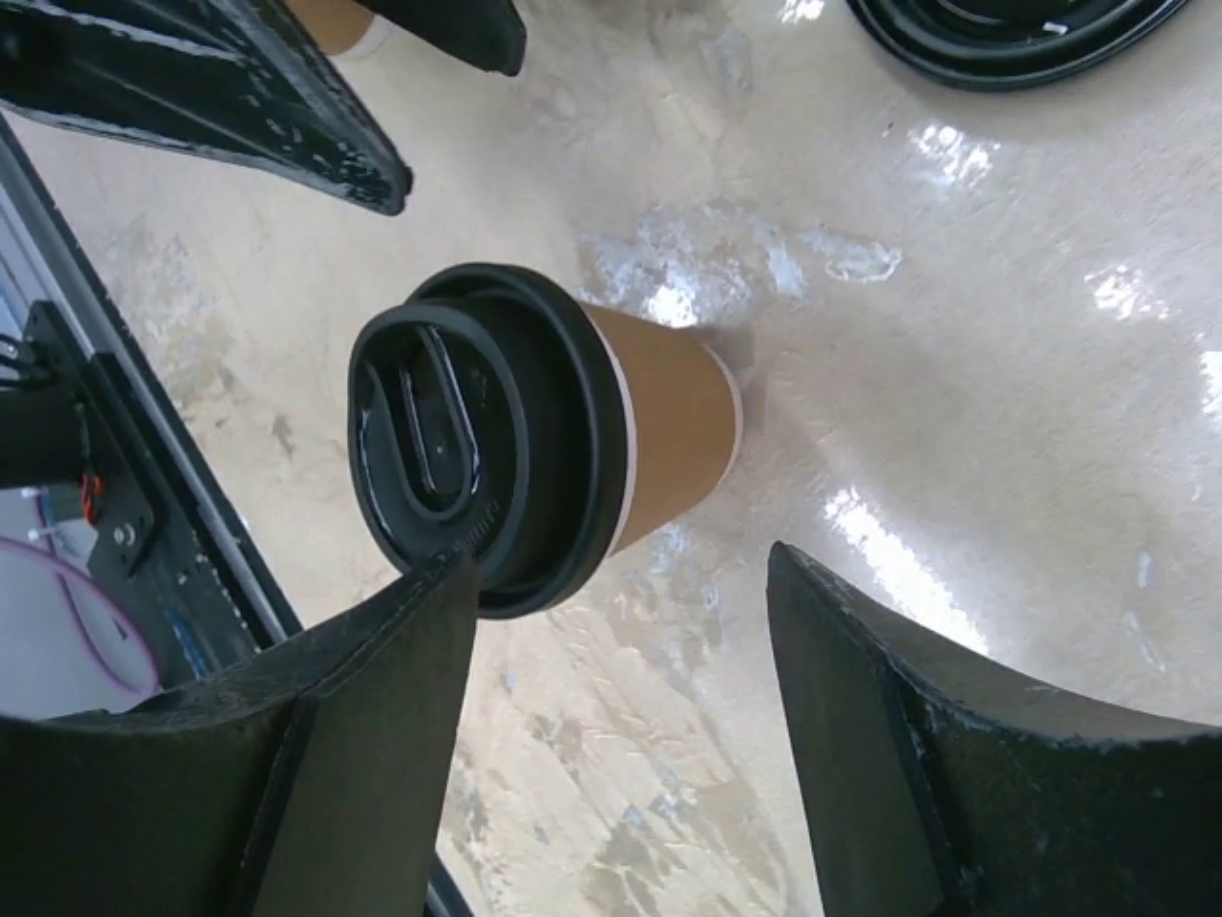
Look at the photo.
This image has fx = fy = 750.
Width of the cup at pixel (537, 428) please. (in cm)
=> Approximately 9.5 cm.
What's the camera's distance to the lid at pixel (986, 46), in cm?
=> Approximately 17.7 cm.
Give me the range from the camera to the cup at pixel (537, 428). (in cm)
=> Approximately 16.1 cm.
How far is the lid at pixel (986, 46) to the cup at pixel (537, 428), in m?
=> Approximately 0.140 m.
